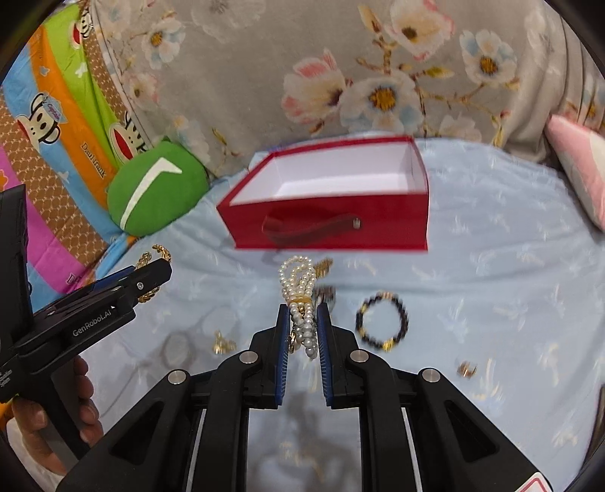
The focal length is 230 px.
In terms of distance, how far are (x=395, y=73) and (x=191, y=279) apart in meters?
0.624

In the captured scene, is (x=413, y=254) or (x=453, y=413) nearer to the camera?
(x=453, y=413)

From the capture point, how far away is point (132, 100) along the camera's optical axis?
0.502 meters

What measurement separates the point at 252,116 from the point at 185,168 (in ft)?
0.910

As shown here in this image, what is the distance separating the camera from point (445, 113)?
0.435m

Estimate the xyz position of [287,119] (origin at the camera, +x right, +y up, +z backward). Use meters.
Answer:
(-0.046, 0.366, -0.558)

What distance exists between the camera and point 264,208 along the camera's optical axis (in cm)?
33.4

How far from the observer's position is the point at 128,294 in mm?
110

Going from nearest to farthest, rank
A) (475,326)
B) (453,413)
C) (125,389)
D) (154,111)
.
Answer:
1. (453,413)
2. (475,326)
3. (125,389)
4. (154,111)

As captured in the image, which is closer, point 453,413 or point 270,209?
point 453,413

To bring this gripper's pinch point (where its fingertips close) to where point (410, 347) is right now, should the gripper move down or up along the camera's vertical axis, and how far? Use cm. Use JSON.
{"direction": "down", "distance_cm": 5.5}

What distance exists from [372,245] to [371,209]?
0.200 ft

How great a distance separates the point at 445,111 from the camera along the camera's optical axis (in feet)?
1.412

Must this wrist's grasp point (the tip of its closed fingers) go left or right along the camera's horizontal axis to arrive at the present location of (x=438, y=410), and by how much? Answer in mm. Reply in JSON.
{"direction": "right", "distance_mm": 35}

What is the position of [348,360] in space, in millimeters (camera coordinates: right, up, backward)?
(15, -35, -71)

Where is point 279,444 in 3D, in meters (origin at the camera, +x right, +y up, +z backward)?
(-0.022, -0.169, -0.158)

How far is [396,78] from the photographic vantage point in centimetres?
40.5

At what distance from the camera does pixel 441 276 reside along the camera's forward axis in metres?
0.254

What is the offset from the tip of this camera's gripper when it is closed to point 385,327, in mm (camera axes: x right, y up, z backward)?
(84, -40, -99)

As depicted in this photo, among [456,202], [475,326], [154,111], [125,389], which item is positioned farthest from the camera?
[154,111]

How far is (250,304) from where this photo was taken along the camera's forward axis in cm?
30.2

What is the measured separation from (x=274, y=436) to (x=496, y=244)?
14.61 inches

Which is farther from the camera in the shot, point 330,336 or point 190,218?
point 190,218

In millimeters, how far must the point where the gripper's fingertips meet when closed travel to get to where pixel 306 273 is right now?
33

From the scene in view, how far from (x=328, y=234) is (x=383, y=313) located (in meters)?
0.133

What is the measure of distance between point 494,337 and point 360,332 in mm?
149

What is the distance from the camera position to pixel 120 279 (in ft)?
0.374
